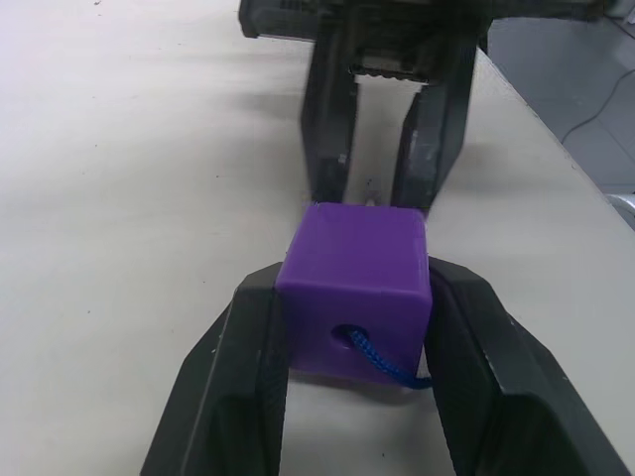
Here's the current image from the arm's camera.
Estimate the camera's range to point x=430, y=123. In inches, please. approximately 4.2 in
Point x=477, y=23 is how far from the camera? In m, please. approximately 0.112 m
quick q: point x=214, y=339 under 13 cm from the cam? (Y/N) Y
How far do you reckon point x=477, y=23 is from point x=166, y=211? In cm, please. approximately 11.1 cm
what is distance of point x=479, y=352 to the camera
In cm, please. approximately 6.1 cm
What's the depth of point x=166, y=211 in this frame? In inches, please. approximately 5.1 in
